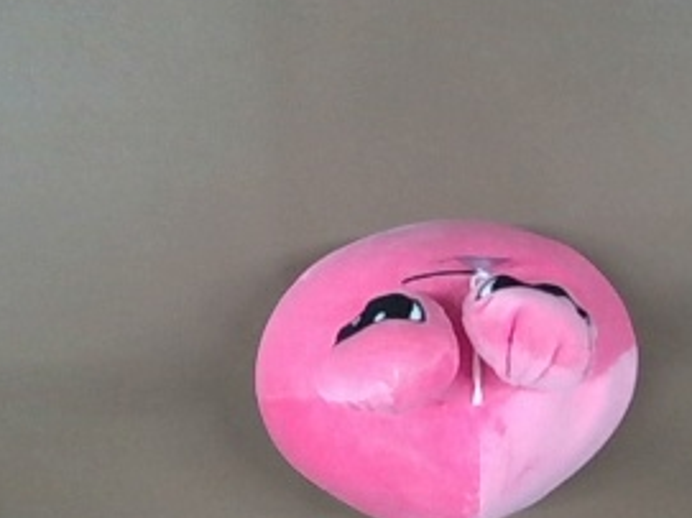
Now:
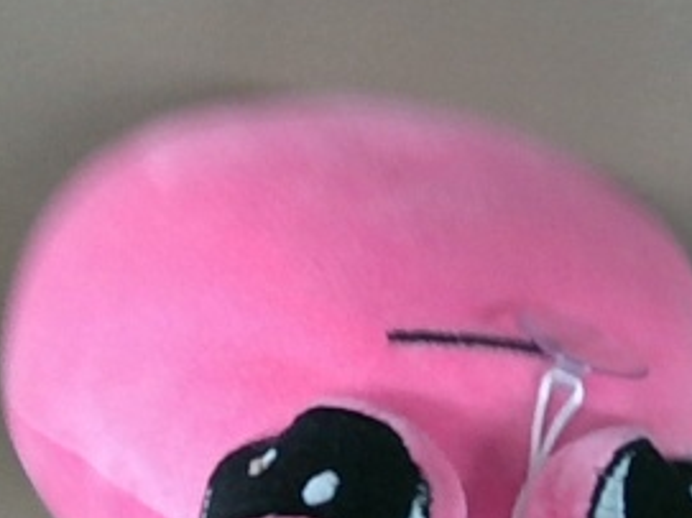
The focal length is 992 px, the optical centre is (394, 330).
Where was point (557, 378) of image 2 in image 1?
[477, 263]
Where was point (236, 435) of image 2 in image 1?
[334, 334]
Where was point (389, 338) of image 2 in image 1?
[393, 272]
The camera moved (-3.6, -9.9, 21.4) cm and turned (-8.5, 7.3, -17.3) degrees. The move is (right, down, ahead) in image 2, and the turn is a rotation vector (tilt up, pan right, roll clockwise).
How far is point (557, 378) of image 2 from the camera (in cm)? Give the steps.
Match in image 1: (477, 263)
Lens distortion: small
Without the rotation = (477, 263) rotated by (8.5, -7.3, 17.3) degrees = (391, 124)
Disparity in y = 124 - 378 = -254 px
Pixels from centre = 124 - 330 = -206 px
Depth = (focal length × move down - pixels from centre × move ahead) / disparity = (992 × (-9.9) - (-206) × 21.4) / (-254) = (-9820.8 - (-4408.4)) / (-254) = -5412.4 / (-254) = 21.3 cm
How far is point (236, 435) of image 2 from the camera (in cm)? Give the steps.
Match in image 1: (334, 334)
Lens distortion: small
Without the rotation = (334, 334) rotated by (8.5, -7.3, 17.3) degrees = (230, 149)
Disparity in y = 149 - 435 = -286 px
Pixels from centre = 149 - 330 = -181 px
Depth = (focal length × move down - pixels from centre × move ahead) / disparity = (992 × (-9.9) - (-181) × 21.4) / (-286) = (-9820.8 - (-3873.4)) / (-286) = -5947.4 / (-286) = 20.8 cm
